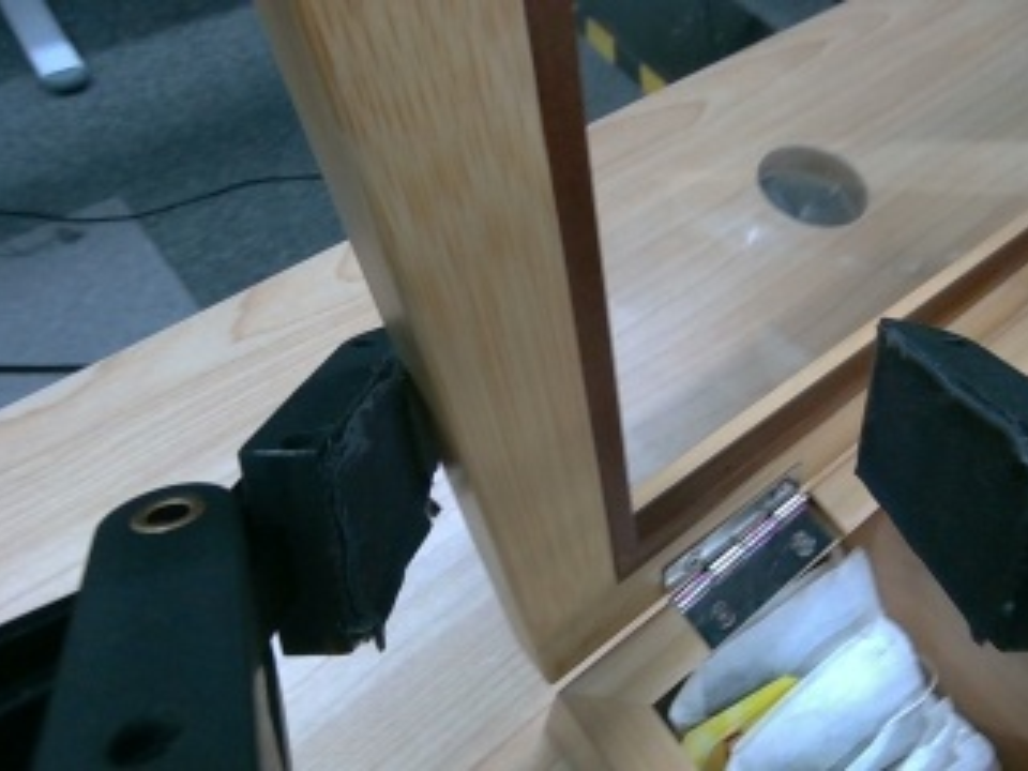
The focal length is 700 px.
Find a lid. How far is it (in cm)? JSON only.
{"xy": [631, 313], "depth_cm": 26.2}
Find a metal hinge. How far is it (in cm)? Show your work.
Pixel: (766, 544)
Opposite edges: (722, 526), (775, 591)
Size in pixels = √((775 − 722)² + (591 − 526)²) = 84 px
Real size ≈ 1.8 cm
Depth = focal length × real size ÷ size in pixels = 700 × 1.8 ÷ 84 = 15.0 cm
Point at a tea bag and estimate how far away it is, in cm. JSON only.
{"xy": [775, 650], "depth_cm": 15.5}
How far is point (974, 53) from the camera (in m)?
0.38
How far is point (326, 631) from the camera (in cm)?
8.0
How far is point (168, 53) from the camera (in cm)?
126.7
